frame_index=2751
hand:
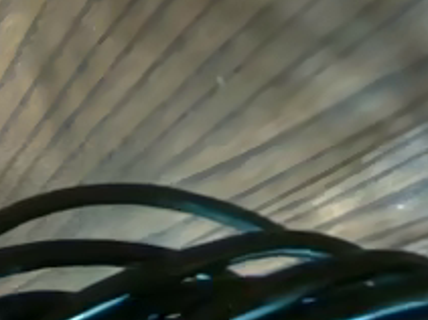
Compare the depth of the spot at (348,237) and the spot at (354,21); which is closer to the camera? the spot at (354,21)
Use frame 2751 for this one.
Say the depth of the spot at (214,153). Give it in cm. approx. 17.5 cm
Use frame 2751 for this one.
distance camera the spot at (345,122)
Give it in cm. approx. 15.9 cm
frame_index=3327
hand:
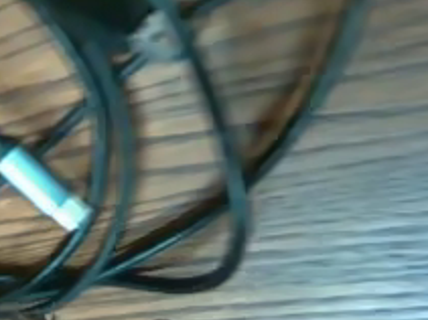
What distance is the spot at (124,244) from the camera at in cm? approx. 20.2 cm
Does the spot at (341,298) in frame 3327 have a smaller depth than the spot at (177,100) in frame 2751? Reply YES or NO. NO
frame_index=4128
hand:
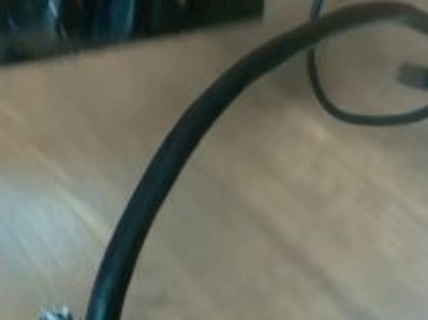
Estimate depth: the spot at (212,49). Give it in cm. approx. 46.7 cm
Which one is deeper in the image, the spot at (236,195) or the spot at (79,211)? the spot at (79,211)
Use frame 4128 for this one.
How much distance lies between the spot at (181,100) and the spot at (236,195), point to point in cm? approx. 8.8 cm
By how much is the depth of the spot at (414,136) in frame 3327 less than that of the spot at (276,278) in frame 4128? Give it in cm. 23.3 cm
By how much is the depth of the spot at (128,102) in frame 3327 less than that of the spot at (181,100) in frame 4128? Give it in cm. 29.5 cm
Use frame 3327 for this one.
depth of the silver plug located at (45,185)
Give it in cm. approx. 19.1 cm
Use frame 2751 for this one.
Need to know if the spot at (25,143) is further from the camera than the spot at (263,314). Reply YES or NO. YES
